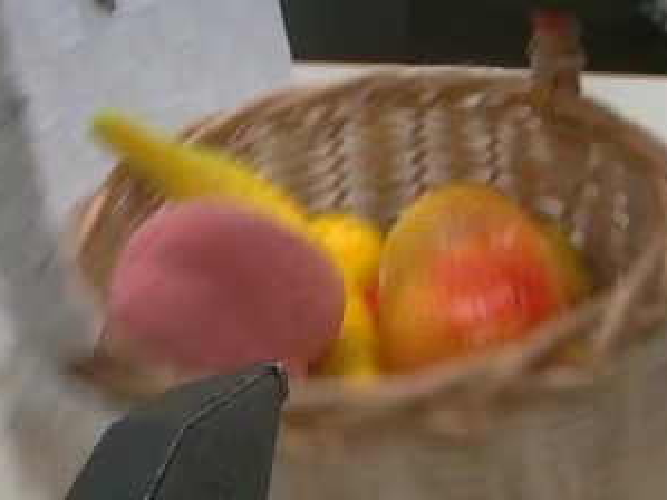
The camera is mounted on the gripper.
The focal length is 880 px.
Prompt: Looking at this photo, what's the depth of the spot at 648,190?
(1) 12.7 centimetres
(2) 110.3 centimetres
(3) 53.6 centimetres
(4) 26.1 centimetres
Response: (4) 26.1 centimetres

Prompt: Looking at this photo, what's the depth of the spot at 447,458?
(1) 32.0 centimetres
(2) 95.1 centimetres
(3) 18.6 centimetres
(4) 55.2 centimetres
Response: (3) 18.6 centimetres

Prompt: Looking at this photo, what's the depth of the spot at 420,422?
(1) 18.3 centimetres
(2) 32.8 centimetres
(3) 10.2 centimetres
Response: (1) 18.3 centimetres

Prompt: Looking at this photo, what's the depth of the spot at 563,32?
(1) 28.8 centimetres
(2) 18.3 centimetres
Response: (1) 28.8 centimetres

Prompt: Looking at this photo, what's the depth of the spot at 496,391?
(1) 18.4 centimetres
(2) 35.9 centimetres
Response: (1) 18.4 centimetres

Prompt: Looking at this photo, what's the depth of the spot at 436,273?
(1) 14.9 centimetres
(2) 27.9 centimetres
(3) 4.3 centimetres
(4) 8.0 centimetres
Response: (2) 27.9 centimetres

